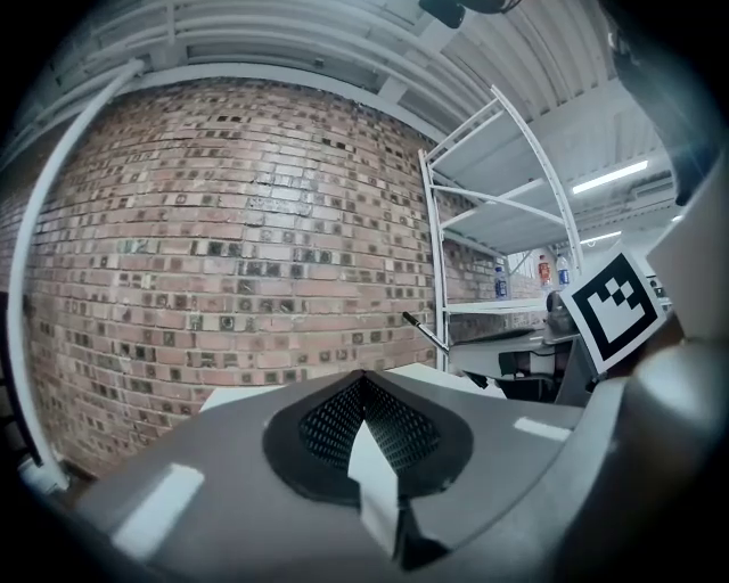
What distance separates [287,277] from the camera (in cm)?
54.5

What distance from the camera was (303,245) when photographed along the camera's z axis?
1.905 feet

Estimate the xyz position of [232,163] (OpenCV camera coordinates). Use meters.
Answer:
(-0.510, -0.489, 0.479)

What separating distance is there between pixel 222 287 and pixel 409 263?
0.747 m

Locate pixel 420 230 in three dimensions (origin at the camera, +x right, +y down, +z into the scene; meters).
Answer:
(0.298, -0.310, 0.858)

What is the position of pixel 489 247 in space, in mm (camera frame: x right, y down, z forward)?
(956, -319, 1131)

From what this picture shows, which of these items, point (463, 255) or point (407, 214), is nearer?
point (407, 214)

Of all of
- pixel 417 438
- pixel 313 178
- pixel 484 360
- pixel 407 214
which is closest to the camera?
pixel 417 438

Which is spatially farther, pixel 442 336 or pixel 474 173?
pixel 474 173

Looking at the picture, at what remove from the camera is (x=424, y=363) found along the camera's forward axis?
762 millimetres

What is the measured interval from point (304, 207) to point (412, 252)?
1.719 ft

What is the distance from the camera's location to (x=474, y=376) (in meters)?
0.145

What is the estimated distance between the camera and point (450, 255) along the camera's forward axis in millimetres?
973

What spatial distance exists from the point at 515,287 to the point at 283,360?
78.21 inches

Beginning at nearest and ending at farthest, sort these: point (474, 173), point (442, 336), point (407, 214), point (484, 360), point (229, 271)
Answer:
1. point (484, 360)
2. point (229, 271)
3. point (442, 336)
4. point (407, 214)
5. point (474, 173)

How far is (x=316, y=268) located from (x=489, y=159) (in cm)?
119.9

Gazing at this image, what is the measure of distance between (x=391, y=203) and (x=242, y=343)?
85.4 centimetres

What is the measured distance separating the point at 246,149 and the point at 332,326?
31.45 inches

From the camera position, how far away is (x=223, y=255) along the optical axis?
457 millimetres

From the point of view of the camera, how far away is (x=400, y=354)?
70.6cm

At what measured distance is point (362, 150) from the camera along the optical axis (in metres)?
0.763

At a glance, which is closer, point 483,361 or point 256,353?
point 483,361

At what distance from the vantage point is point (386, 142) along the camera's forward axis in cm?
85.9
